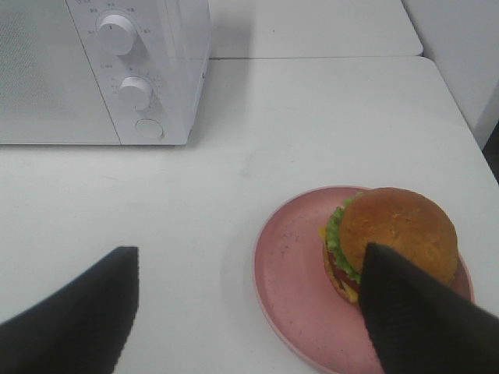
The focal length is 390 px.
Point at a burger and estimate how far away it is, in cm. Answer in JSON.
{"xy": [394, 233], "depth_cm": 32.6}
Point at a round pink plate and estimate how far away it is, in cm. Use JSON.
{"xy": [293, 273], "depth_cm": 41.4}
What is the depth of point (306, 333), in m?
0.37
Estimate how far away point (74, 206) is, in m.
0.49
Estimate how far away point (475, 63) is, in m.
0.56
